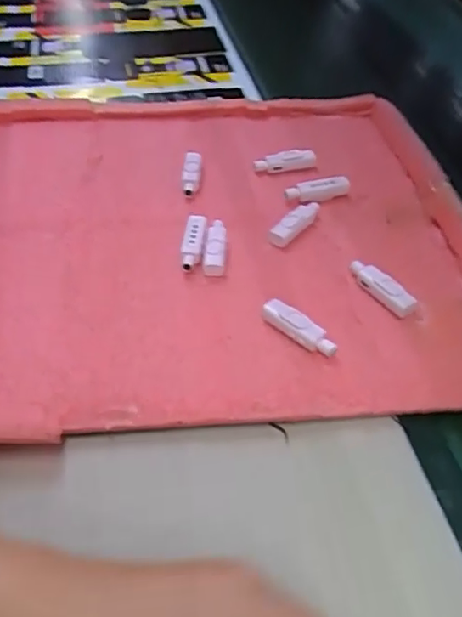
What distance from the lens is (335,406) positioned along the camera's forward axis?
34.5 cm

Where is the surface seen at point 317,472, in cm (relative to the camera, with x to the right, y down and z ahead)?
(5.2, 9.9, 33.4)

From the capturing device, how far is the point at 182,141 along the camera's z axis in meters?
0.52

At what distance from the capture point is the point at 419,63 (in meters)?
2.24

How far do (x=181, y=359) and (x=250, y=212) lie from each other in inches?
6.32

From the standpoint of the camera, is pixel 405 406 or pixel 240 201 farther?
pixel 240 201

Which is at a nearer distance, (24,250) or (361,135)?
(24,250)

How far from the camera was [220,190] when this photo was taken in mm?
479

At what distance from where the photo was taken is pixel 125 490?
1.085 feet

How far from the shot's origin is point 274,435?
0.34m

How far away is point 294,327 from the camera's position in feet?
1.20

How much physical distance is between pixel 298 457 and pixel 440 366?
11.2cm

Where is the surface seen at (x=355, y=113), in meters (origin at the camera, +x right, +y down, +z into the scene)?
(0.131, -0.204, 0.592)

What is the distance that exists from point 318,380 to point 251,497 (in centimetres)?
8.3

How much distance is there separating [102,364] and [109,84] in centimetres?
41.8

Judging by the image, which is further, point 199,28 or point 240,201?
point 199,28

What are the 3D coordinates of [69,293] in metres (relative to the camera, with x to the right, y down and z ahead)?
(-0.118, -0.011, 0.404)

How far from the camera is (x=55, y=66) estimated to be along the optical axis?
0.69 metres

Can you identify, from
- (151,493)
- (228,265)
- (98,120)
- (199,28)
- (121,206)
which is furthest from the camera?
(199,28)

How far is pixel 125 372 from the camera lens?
0.36 metres

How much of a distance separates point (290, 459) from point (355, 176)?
29.0 centimetres

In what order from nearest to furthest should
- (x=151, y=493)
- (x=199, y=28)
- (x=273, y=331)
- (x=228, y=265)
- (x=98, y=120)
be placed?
(x=151, y=493), (x=273, y=331), (x=228, y=265), (x=98, y=120), (x=199, y=28)

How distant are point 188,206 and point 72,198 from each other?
0.10 metres
